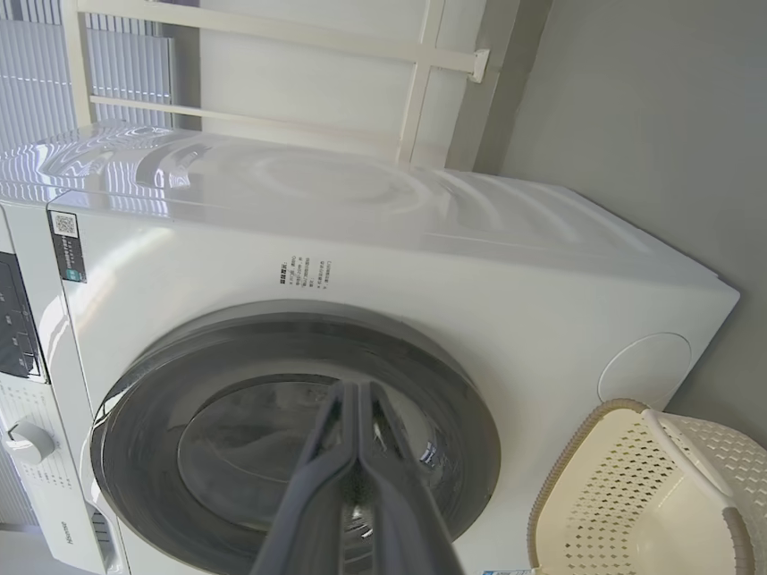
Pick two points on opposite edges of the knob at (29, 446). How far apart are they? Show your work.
Actual size ~ 5.2 cm
Endpoints: (13, 425), (41, 460)
Size in the image = sqrt((41 - 13)**2 + (460 - 425)**2) = 45 px
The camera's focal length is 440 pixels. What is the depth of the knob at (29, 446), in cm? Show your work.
Distance = focal length * actual size / size in the image = 440 * 5.2 / 45 = 50.8 cm
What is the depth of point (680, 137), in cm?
54.7
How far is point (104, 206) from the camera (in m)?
0.378
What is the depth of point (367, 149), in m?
1.107
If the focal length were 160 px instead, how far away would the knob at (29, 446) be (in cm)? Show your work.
Distance = focal length * actual size / size in the image = 160 * 5.2 / 45 = 18.5 cm
